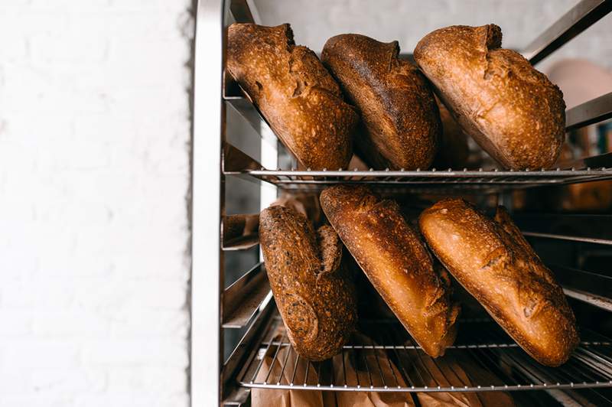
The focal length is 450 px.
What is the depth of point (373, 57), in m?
0.639
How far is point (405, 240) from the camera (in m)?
0.609
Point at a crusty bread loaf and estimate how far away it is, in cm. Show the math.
Location: (394, 263)
Opposite edges: (339, 185), (450, 344)
Size in pixels = √((450 - 339)² + (344 - 185)²) = 194 px
Physical size ≈ 26.0 cm
Depth = focal length · physical size / size in pixels = 450 · 26.0 / 194 = 60.3 cm
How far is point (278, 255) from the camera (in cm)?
60.3
